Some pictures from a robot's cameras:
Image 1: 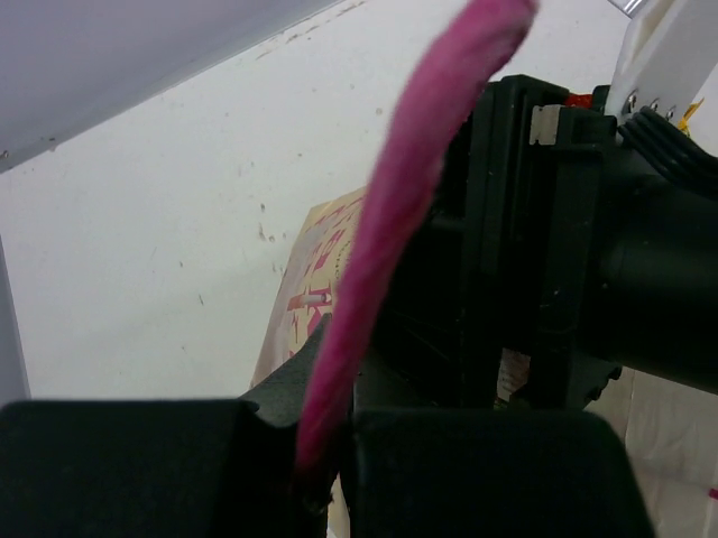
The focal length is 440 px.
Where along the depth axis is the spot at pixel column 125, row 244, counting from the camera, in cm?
Roughly 48.7 centimetres
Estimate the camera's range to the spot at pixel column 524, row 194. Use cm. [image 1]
Roughly 11.3 centimetres
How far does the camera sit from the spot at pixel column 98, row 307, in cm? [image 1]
Roughly 47.4 centimetres
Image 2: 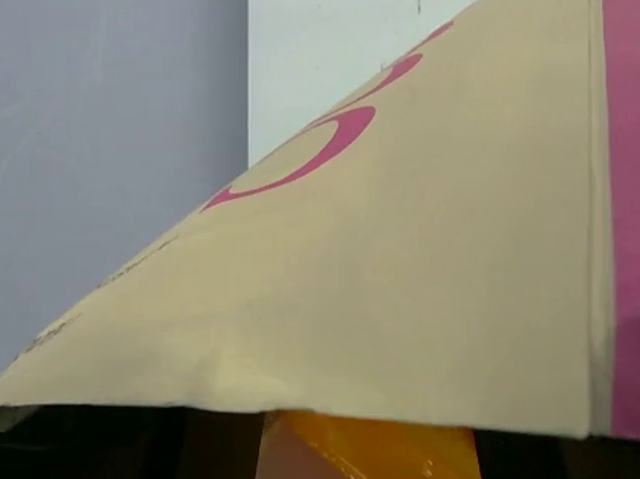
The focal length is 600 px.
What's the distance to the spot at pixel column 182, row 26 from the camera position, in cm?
Roughly 55.3 centimetres
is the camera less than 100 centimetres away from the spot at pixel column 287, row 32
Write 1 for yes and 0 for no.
1
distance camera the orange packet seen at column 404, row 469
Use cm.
Roughly 20.1 centimetres
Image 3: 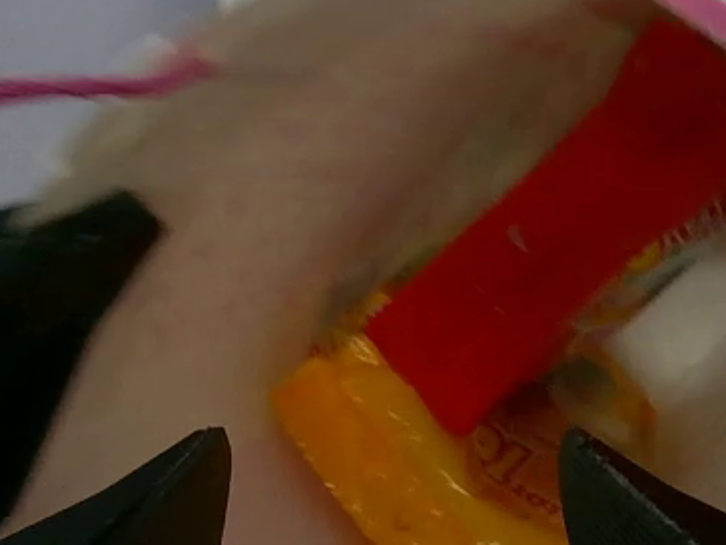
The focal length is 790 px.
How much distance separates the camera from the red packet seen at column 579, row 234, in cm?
Roughly 23.8 centimetres
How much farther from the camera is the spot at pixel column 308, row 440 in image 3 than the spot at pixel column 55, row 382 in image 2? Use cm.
16.1 centimetres
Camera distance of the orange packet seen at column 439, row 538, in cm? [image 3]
Roughly 23.0 centimetres
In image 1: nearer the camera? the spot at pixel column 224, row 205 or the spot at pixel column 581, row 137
The spot at pixel column 581, row 137
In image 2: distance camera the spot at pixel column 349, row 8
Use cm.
Roughly 44.0 centimetres
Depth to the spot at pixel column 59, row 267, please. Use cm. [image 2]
Roughly 52.1 centimetres
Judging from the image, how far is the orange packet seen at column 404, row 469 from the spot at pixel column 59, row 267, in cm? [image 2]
Roughly 40.8 centimetres
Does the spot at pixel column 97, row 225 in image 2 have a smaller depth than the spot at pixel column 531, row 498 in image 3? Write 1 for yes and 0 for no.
0
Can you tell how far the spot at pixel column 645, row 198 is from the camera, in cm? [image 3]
Roughly 23.3 centimetres
